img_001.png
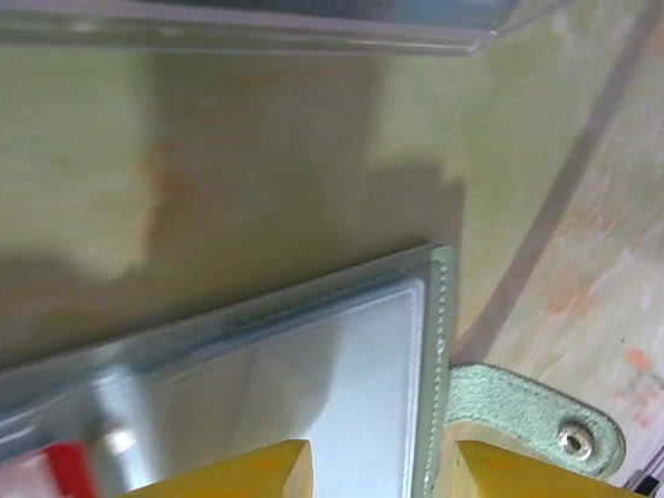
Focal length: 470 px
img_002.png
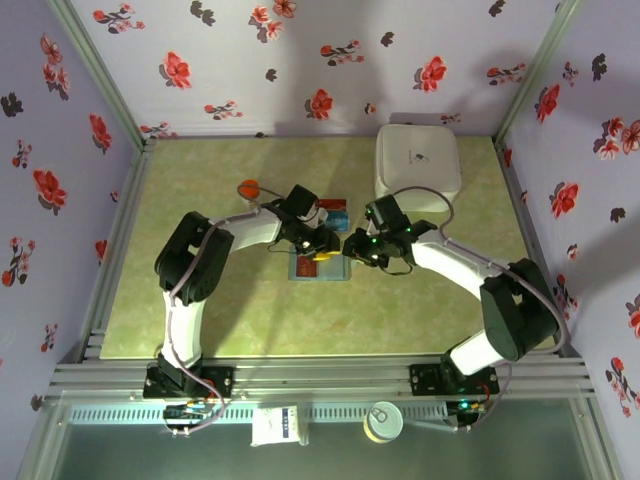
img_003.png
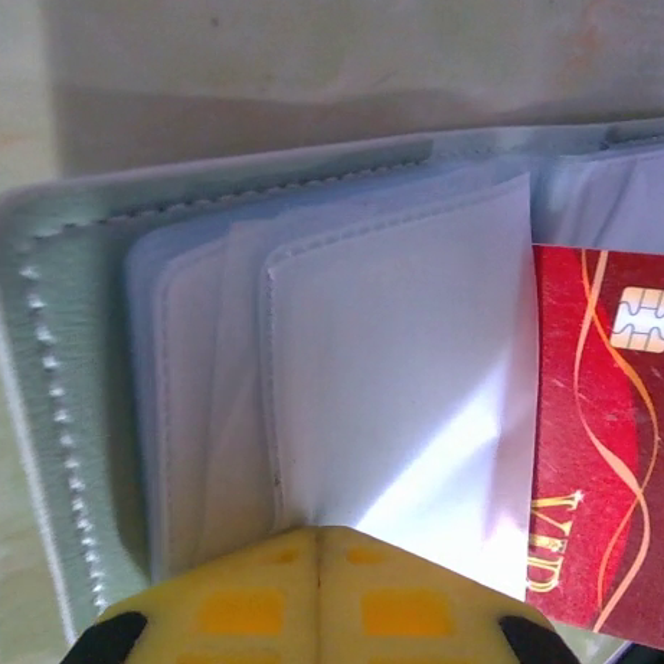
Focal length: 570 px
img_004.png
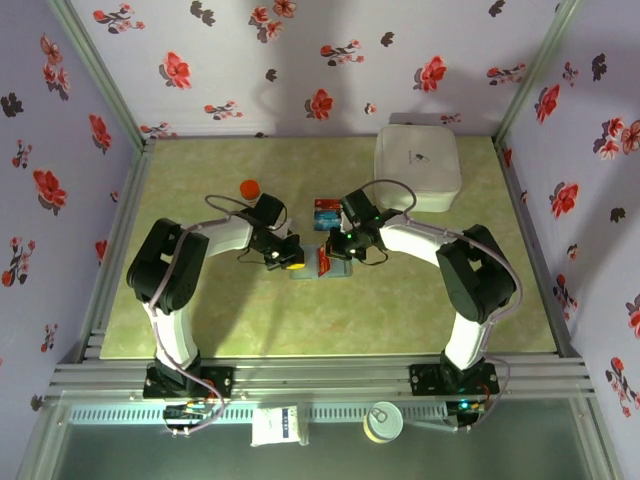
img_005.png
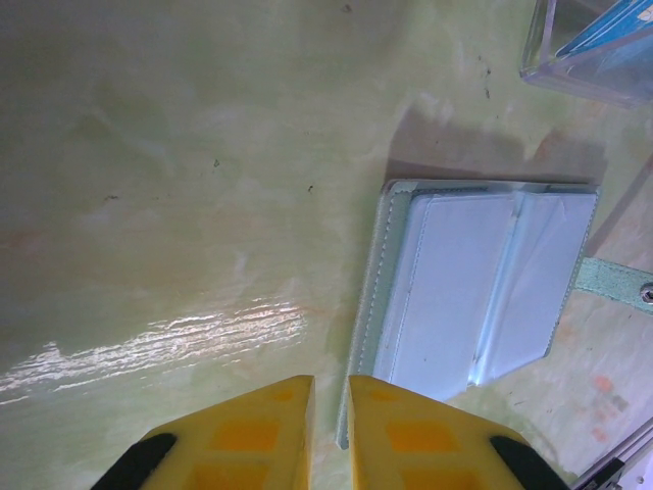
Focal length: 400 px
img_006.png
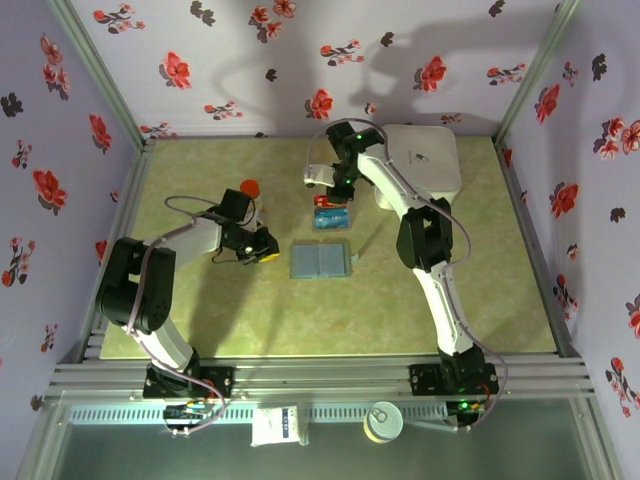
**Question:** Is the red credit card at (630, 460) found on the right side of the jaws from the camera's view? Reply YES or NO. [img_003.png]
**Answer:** YES

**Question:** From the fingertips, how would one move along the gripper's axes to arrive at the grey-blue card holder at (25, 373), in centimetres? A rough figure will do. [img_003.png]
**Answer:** left: 3 cm, up: 4 cm and back: 2 cm

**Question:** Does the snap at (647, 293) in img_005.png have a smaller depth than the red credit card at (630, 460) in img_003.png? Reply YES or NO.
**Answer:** NO

